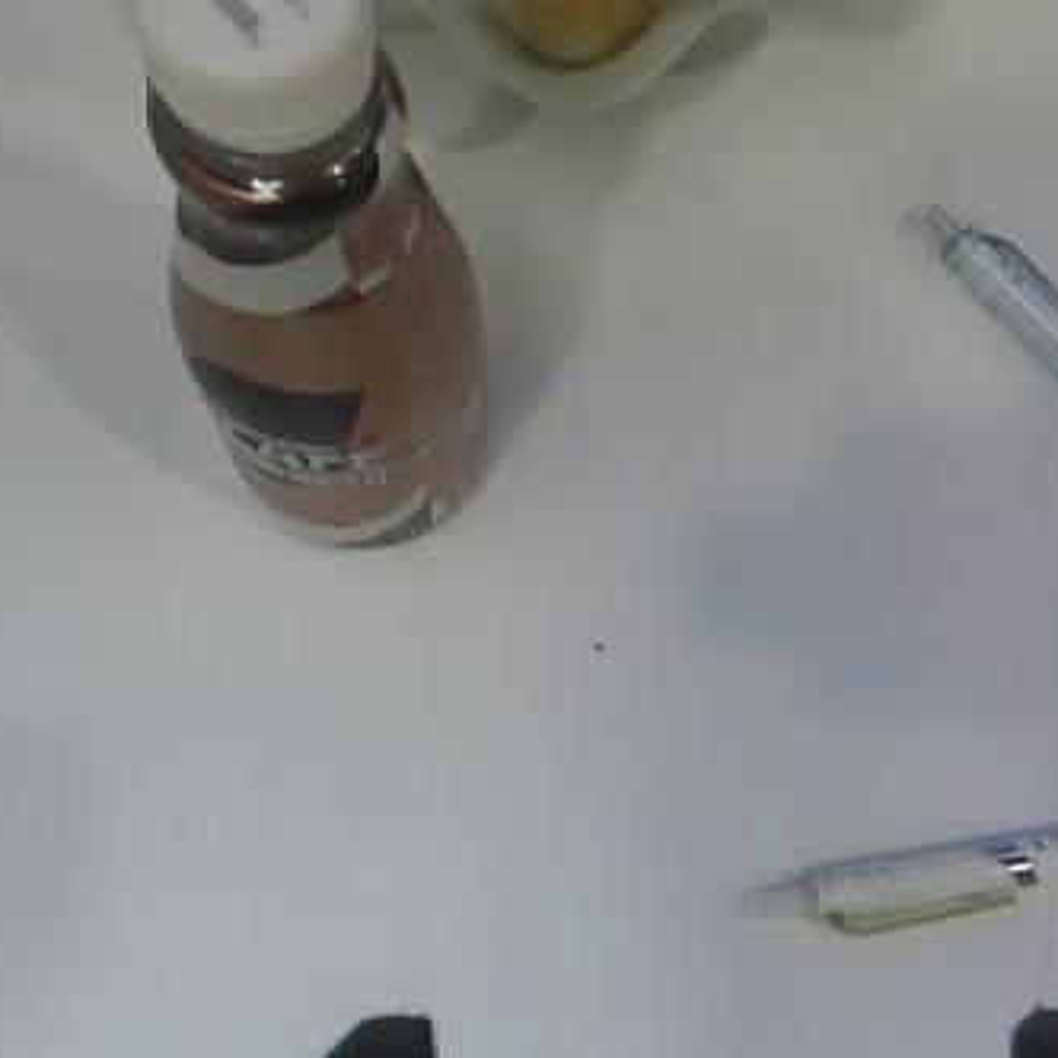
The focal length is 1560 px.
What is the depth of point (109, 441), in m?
0.364
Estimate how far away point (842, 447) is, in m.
0.382
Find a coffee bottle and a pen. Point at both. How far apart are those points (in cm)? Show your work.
Coffee bottle: pixel (320, 288), depth ≈ 25.7 cm
Pen: pixel (986, 262), depth ≈ 39.2 cm
Difference in the image plane ≈ 14.0 cm
Depth difference = 39.2 - 25.7 = 13.5 cm
Distance = sqrt(difference in the image plane^2 + depth difference^2) = sqrt(14.0^2 + 13.5^2) = 19.4 cm
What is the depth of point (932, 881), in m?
0.356
